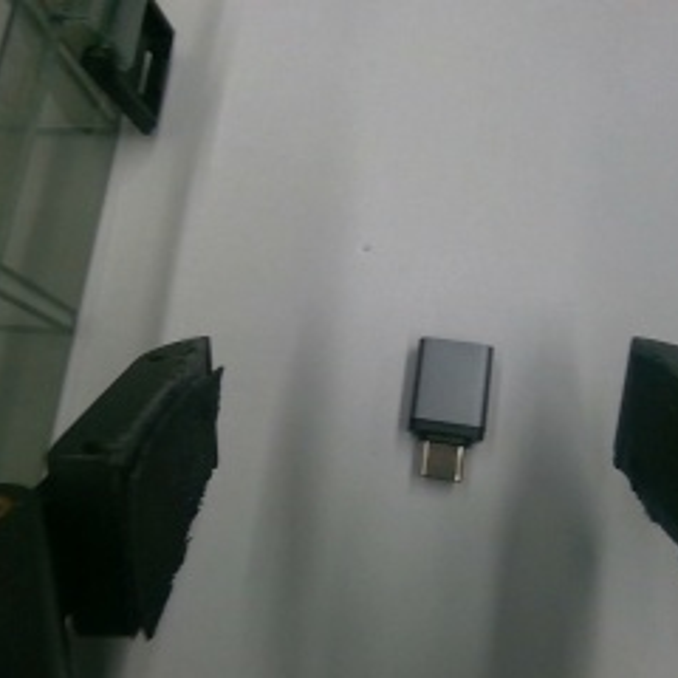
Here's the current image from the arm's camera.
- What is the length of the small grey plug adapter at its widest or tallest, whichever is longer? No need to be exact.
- 0.03 metres
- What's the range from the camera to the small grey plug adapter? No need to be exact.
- 0.12 metres
